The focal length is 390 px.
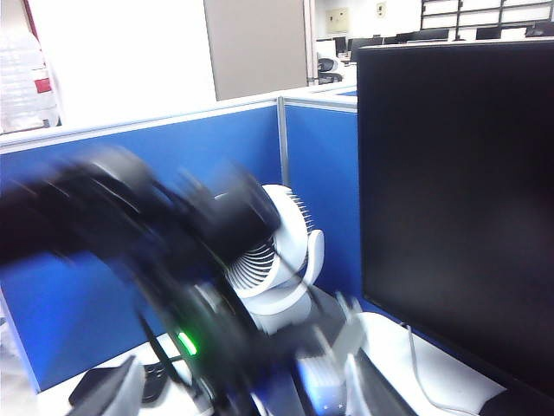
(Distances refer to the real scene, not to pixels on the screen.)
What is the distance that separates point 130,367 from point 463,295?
0.451m

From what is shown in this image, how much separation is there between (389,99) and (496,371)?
33.6 centimetres

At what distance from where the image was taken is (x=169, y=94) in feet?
6.589

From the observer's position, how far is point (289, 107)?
2.608 feet

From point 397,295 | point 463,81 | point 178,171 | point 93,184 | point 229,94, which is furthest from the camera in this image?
point 229,94

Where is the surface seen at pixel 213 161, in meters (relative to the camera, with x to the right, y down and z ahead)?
(-0.135, -0.089, 0.775)

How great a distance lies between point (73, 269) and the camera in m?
0.648

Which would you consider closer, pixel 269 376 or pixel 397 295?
pixel 269 376

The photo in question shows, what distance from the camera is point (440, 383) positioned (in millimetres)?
604

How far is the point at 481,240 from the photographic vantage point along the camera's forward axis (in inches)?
16.50

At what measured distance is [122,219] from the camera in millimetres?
260

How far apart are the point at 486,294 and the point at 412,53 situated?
27.2 centimetres

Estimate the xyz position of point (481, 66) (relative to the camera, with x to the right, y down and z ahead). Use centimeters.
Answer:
(18.5, -13.0, 36.5)

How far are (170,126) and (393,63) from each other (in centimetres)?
42.4

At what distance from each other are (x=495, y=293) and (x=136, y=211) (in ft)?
1.233

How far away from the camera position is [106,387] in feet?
0.262

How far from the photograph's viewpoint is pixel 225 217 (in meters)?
0.271

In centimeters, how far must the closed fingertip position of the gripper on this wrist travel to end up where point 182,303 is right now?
18.5

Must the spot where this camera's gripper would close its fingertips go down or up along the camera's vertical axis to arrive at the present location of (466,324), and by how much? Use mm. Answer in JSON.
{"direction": "down", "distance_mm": 102}

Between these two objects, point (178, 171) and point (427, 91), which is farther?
point (178, 171)

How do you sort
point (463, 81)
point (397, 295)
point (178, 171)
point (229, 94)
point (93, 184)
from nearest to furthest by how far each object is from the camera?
point (93, 184)
point (463, 81)
point (397, 295)
point (178, 171)
point (229, 94)

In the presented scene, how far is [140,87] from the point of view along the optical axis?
1928mm

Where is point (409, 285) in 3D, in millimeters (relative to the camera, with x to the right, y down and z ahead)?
(168, 104, 519)

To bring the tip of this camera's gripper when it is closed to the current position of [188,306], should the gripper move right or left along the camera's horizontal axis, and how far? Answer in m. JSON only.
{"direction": "left", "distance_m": 0.055}

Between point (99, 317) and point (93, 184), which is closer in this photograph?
point (93, 184)

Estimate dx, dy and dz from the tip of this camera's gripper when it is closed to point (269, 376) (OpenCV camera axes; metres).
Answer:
(0.001, 0.076, 0.168)

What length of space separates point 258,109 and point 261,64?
57.39 inches
